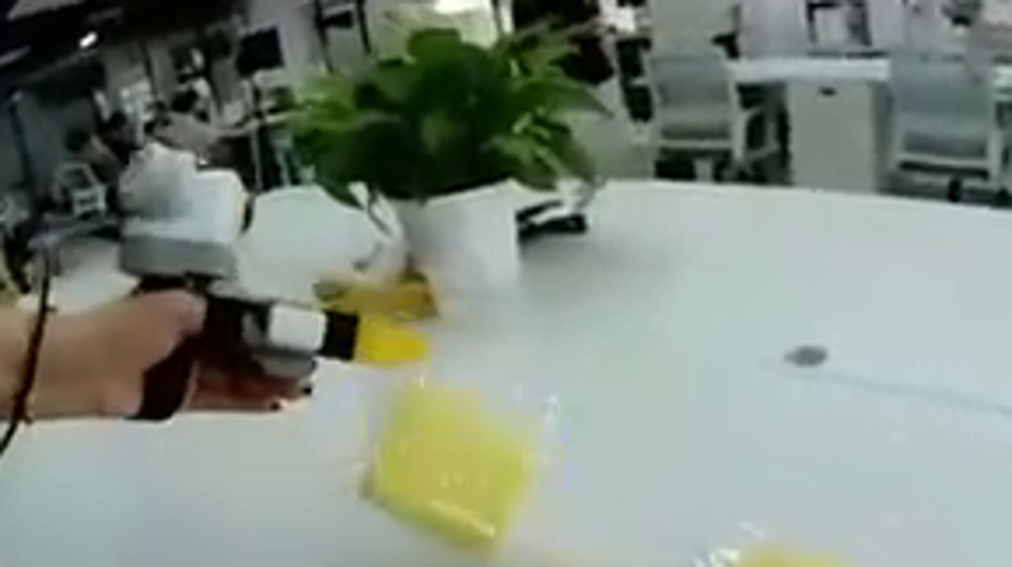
With y pointing up, when moving the mouse from the potted plant to the square yellow block at column 453, row 467, is the vertical offset negative or positive?
=> Negative
Assuming they are the same real size, which would fill more of this camera's frame, the square yellow block at column 453, row 467 or the potted plant?
=> The square yellow block
Pulled directly away from the camera, would the square yellow block at column 453, row 467 lead the way ahead of the potted plant?
=> No
